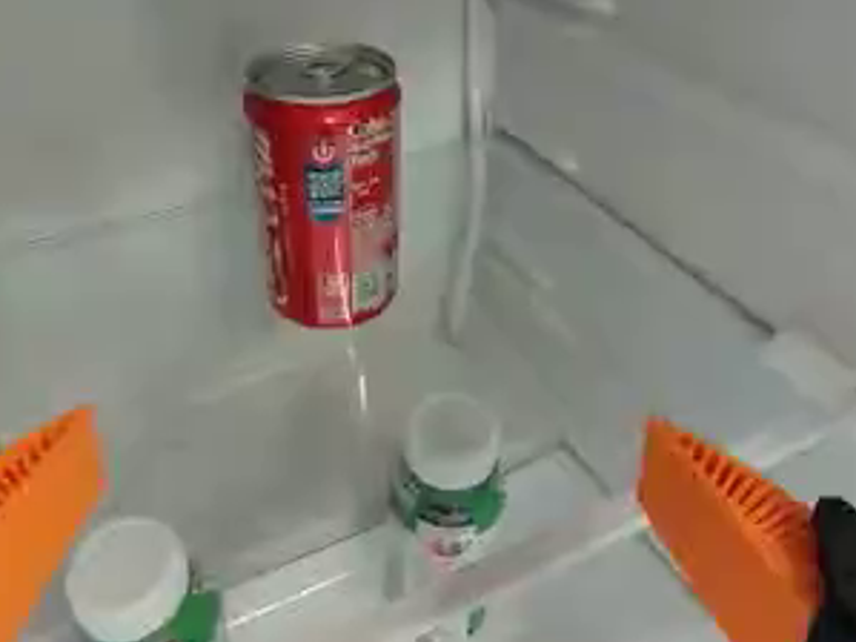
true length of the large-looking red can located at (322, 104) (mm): 108
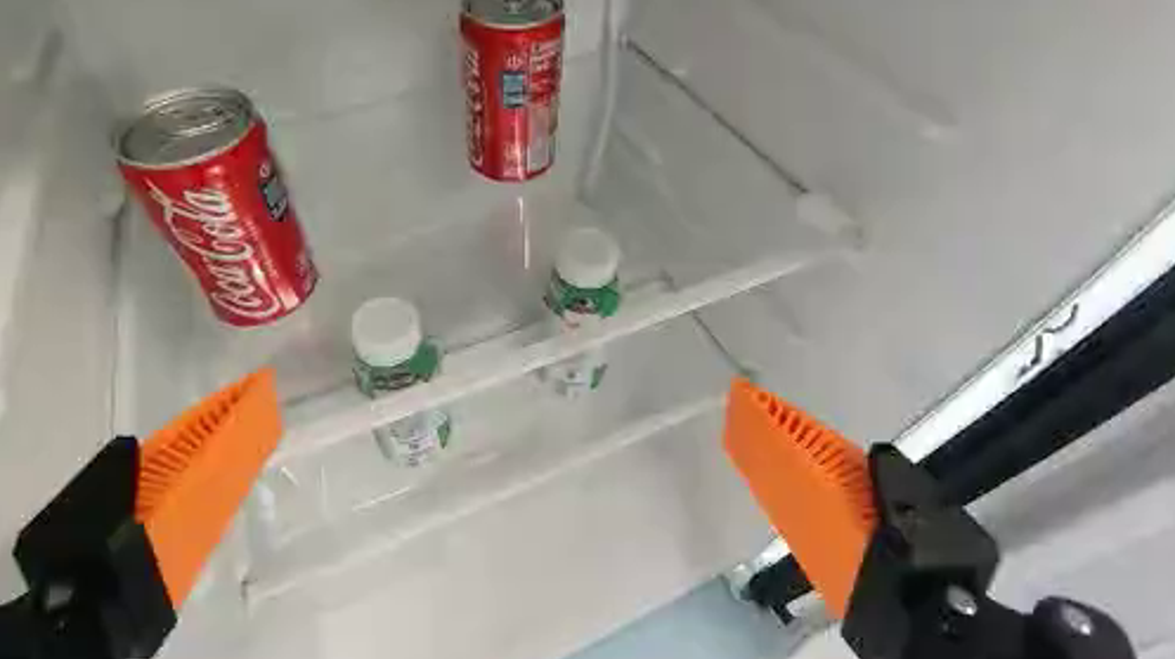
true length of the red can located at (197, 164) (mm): 108
